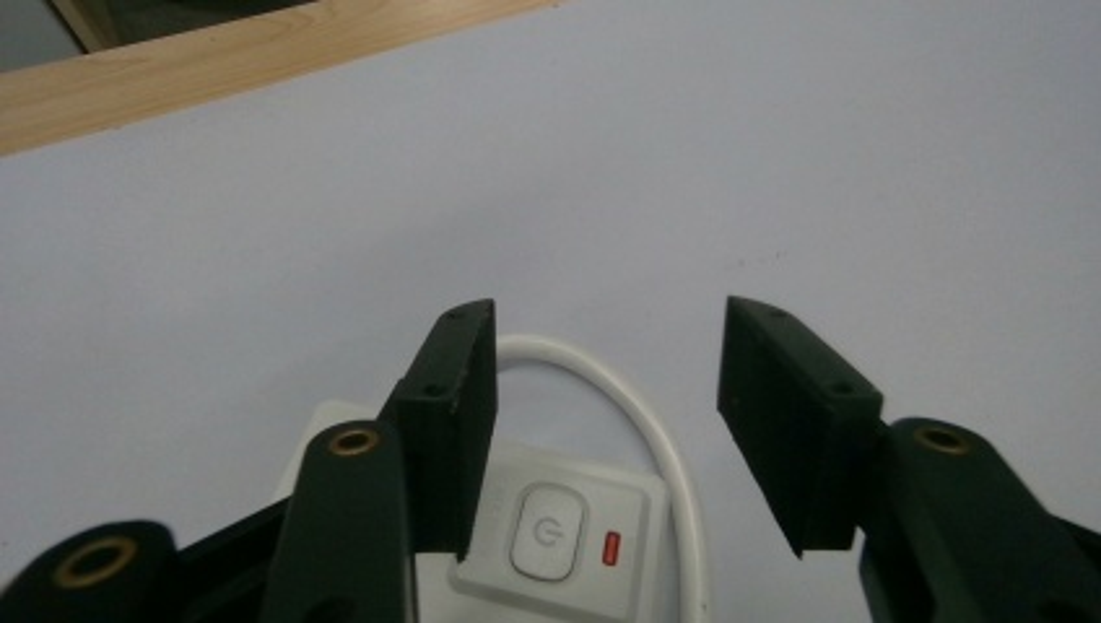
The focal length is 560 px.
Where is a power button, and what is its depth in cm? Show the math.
Pixel: (551, 512)
Opposite edges: (538, 576), (559, 485)
Apparent span = sqrt((559 - 538)^2 + (576 - 485)^2) = 93 px
True span ≈ 1.9 cm
Distance = focal length * true span / apparent span = 560 * 1.9 / 93 = 11.4 cm
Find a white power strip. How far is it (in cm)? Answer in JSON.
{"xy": [567, 546], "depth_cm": 11.6}
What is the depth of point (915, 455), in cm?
6.4
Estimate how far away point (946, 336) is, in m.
0.180
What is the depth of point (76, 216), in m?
0.191
